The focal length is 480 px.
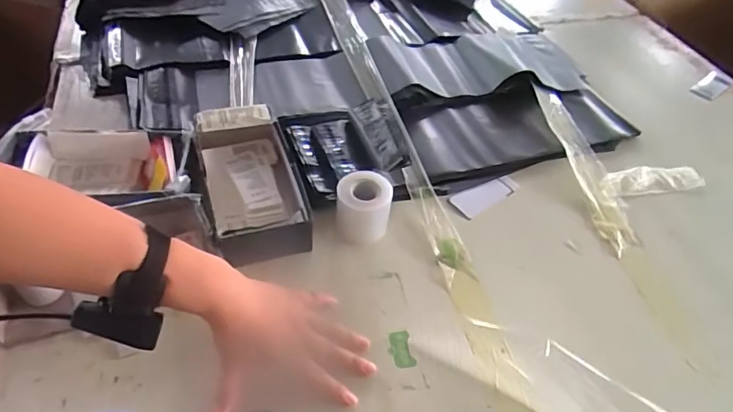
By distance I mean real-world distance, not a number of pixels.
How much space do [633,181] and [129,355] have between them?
686mm

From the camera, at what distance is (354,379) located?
0.479 metres

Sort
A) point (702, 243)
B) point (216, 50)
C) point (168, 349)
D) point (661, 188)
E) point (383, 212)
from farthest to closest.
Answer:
1. point (216, 50)
2. point (661, 188)
3. point (702, 243)
4. point (383, 212)
5. point (168, 349)

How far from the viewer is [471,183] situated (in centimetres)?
68.0

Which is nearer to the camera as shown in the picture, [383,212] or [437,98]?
[383,212]

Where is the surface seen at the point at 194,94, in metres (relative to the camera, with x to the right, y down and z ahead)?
(-0.291, -0.190, 0.817)

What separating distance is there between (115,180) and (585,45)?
0.939 meters

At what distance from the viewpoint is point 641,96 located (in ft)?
3.294

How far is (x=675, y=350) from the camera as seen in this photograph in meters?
0.525

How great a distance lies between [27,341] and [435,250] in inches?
17.74

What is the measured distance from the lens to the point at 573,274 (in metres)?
0.576

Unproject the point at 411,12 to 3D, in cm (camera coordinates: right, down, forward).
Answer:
(9.4, -40.1, 100.2)

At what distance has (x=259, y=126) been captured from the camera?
25.79 inches

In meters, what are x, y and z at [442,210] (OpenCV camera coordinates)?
(0.101, 0.006, 0.639)

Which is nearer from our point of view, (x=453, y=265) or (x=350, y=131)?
(x=453, y=265)

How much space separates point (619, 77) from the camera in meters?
1.004

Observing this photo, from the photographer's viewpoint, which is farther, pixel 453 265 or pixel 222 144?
pixel 222 144

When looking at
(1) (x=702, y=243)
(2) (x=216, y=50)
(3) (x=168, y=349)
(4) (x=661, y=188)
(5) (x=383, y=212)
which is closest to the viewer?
(3) (x=168, y=349)

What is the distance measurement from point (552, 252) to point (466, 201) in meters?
0.128

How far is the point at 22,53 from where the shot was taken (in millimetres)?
1472

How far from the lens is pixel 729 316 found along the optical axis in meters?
0.551

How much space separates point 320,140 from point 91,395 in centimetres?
41.1

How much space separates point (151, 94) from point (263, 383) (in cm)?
51.7
